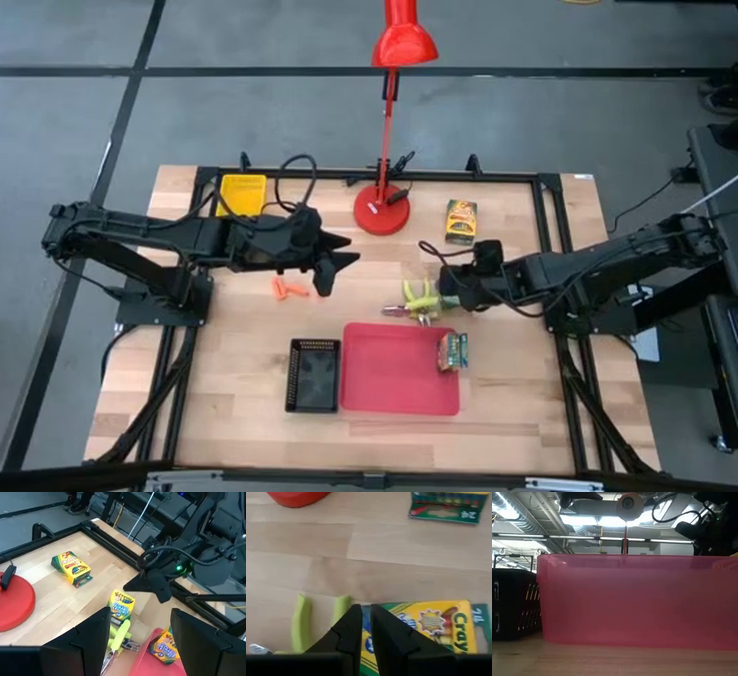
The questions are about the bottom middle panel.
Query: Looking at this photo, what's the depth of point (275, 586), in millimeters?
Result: Close to 260 millimeters.
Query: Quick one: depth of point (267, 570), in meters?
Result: 0.270 meters or so.
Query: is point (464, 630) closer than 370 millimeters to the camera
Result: Yes
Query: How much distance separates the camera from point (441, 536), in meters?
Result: Approximately 0.218 meters.
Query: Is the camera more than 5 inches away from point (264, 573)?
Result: Yes
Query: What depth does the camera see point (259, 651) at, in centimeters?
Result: Depth: 24.2 centimeters.
